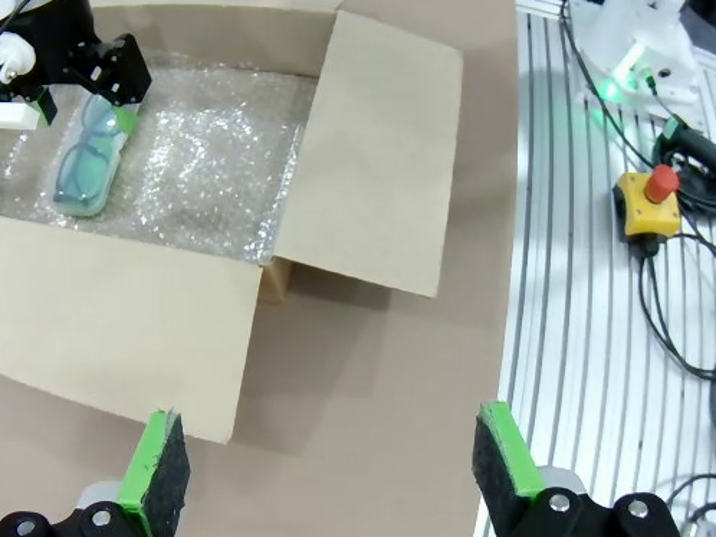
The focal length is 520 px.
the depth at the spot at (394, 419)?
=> 41.6 cm.
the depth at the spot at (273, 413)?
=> 41.5 cm.
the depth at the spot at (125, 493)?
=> 9.7 cm.
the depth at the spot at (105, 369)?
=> 34.9 cm.
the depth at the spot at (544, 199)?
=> 66.7 cm.
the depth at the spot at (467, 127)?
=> 52.3 cm.
